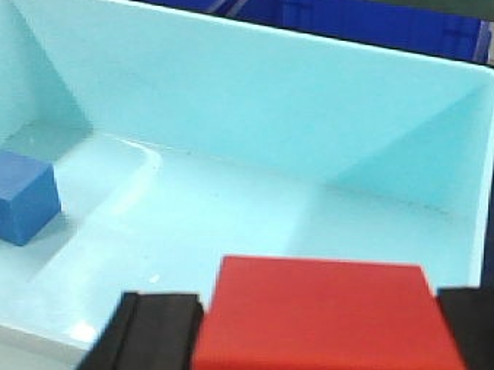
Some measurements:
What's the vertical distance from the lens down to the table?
0.304 m
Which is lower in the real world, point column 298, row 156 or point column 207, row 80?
point column 298, row 156
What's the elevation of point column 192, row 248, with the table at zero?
0.000 m
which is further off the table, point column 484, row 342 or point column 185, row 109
point column 484, row 342
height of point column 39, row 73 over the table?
0.043 m
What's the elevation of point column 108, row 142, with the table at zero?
0.000 m
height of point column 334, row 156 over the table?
0.026 m
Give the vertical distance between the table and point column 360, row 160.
0.027 m
